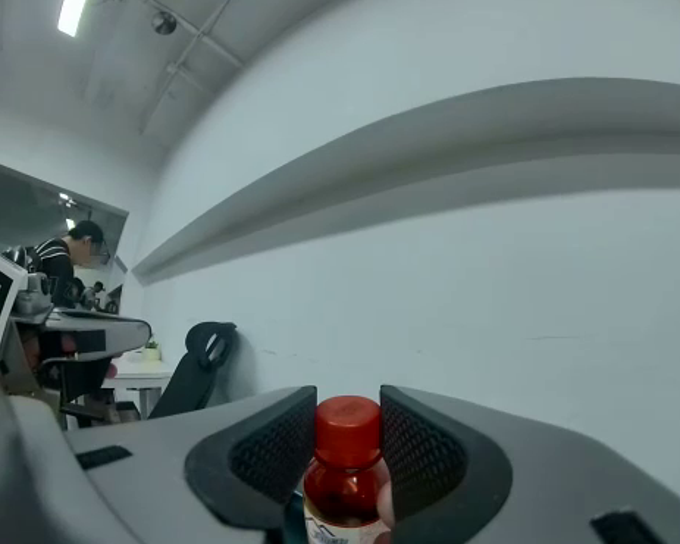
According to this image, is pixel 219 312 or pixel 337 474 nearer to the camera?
pixel 337 474

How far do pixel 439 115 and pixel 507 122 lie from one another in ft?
0.487

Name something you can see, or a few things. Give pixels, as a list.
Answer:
- small bottle [347, 490]

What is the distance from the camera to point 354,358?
49.5 cm

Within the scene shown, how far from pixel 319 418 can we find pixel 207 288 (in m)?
1.077

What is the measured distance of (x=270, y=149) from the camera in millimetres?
611

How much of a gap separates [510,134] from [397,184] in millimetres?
291

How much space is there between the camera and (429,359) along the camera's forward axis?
0.404 meters

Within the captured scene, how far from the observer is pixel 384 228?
0.528 metres

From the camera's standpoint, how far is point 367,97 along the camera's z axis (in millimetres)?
436

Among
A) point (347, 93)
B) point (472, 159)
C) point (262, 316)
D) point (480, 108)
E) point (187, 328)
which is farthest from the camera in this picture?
point (187, 328)

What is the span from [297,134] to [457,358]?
66.2cm

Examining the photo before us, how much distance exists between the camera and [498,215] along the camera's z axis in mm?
386

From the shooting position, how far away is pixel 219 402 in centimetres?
76.2

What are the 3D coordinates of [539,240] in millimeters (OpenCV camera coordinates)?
(380, -63, 333)

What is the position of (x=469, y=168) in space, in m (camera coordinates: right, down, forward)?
(0.293, -0.239, 0.437)

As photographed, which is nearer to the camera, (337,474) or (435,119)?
(337,474)

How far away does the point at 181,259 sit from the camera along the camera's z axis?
1.297m
